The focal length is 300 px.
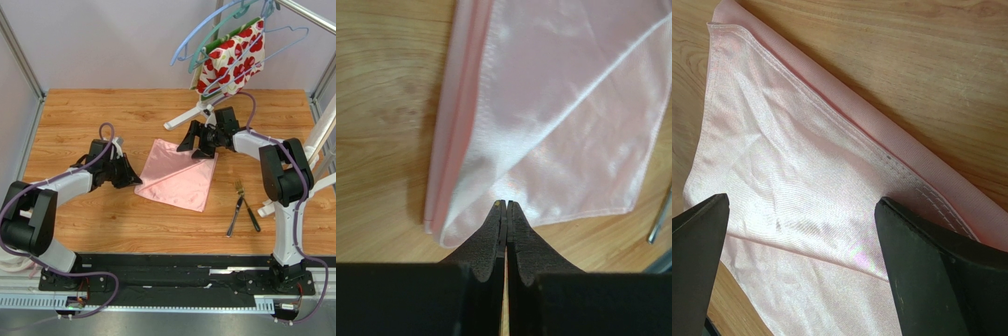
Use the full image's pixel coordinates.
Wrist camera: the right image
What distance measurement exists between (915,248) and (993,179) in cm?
4.2

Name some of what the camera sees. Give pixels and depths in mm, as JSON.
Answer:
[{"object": "pink napkin", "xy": [789, 175], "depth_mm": 195}]

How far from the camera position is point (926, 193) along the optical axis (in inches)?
5.33

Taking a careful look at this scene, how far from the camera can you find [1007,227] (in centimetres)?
12.0

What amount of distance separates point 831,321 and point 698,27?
24.4cm

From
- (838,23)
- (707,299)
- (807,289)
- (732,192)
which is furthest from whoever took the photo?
(732,192)

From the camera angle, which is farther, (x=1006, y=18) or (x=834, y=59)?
(x=834, y=59)

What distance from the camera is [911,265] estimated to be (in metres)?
0.11

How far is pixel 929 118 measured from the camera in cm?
12.9

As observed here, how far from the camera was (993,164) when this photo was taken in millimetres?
118

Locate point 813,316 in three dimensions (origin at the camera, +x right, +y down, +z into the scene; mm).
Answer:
(-21, 113, 227)

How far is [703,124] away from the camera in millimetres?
259

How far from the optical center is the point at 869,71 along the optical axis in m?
0.14

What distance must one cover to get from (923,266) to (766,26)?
0.15 metres

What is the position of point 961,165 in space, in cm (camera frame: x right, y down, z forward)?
(4.8, -0.1, 12.6)

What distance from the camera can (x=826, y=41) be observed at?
151 mm

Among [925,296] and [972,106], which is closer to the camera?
[925,296]

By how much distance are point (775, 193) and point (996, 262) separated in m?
0.16
